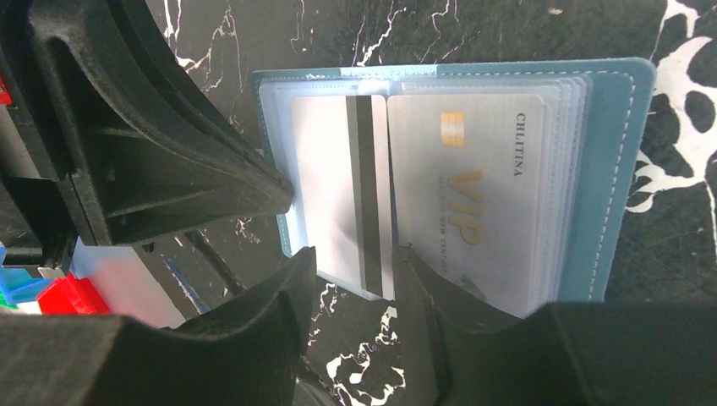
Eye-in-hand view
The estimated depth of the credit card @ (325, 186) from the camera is 17.0 centimetres.
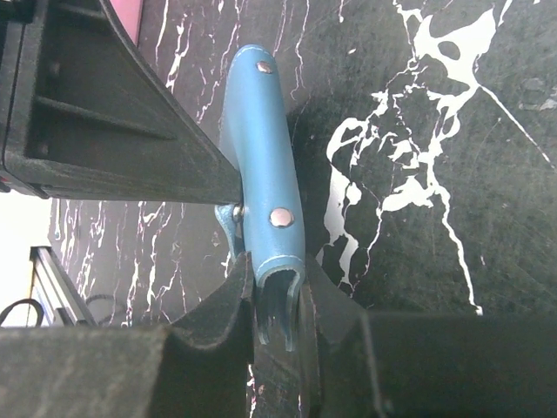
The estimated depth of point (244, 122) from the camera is 13.8 centimetres.
